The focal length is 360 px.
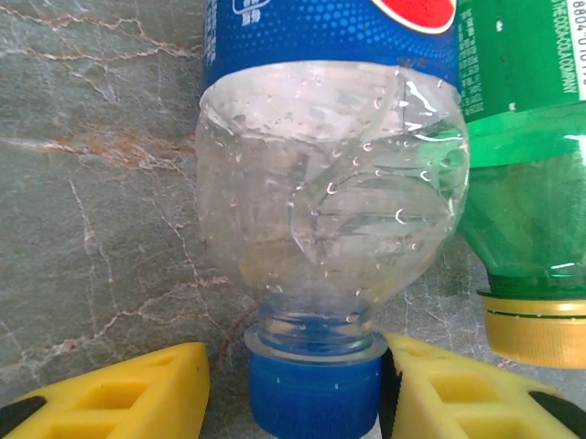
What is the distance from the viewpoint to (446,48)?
0.064m

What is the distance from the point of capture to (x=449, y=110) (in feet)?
0.206

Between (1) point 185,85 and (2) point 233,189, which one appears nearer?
(2) point 233,189

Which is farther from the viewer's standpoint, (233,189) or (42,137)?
(42,137)

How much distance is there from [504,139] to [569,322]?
0.047m

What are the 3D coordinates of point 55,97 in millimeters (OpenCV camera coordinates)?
(-58, -31, 88)

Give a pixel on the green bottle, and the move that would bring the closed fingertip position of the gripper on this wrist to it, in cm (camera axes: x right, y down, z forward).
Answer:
(526, 183), offset (5.5, -4.3, -0.9)

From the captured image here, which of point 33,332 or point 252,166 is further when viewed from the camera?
point 33,332

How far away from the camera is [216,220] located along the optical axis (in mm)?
66

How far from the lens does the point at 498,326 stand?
94 mm

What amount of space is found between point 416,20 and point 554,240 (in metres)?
0.065

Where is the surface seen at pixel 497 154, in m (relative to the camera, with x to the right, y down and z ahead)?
(0.050, -0.016, 0.085)

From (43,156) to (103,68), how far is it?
28mm

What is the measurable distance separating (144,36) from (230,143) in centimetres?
6.0

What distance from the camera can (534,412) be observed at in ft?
0.185

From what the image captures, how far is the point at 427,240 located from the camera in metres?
0.066

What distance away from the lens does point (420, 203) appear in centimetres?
6.3

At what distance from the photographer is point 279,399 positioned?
0.069 m

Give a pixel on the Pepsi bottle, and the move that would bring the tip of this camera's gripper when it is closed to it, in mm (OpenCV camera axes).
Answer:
[320, 201], offset (4, -38, -35)
